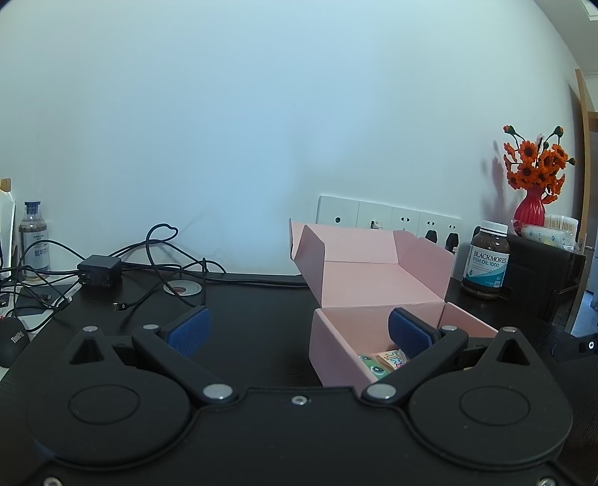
Query: Say whether the point at [517, 140] sits closer to the lens than the point at [231, 319] does. True or false?
Result: False
Query: Which one is more in the foreground, the point at [245, 39] or the point at [465, 188]?
Result: The point at [245, 39]
Query: Can you see whether the point at [449, 132] or the point at [336, 54] is farther from the camera?
Result: The point at [449, 132]
Query: From where this photo was taken, how far away is the point at [468, 163]?
Result: Around 64.0 cm
Query: Using depth, how far is the point at [245, 39] from the point at [231, 319]?
Result: Around 49.9 cm
Query: I'm wondering how far the point at [449, 132] is from the point at [468, 163].
Result: Around 10.7 cm
